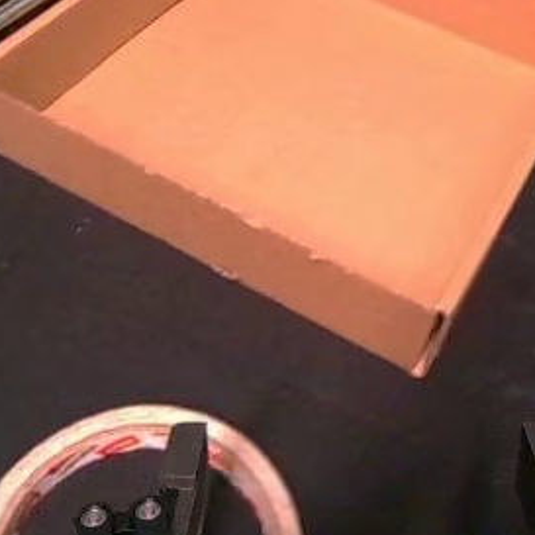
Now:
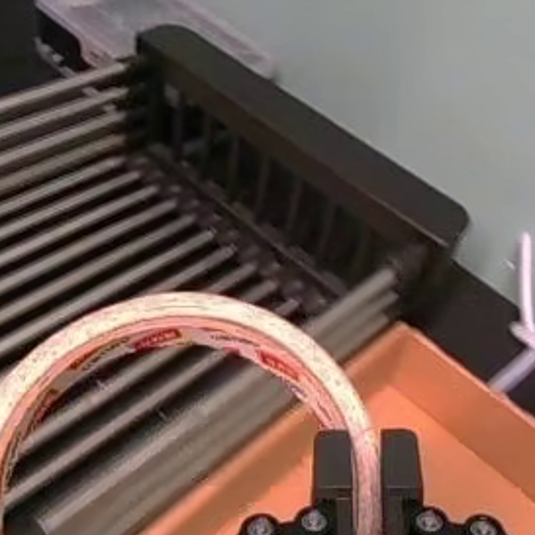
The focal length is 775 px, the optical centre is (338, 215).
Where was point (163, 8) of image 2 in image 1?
out of view
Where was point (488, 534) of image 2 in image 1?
on the gripper
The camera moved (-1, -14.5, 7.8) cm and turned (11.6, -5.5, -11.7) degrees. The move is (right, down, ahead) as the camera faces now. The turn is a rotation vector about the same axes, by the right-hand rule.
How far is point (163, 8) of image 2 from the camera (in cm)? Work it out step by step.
Match in image 1: out of view, so can't triangulate
Estimated depth ~ 54.0 cm
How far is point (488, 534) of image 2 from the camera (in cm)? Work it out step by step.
Match in image 1: it moves with the camera, so can't triangulate
Estimated depth ~ 14.8 cm
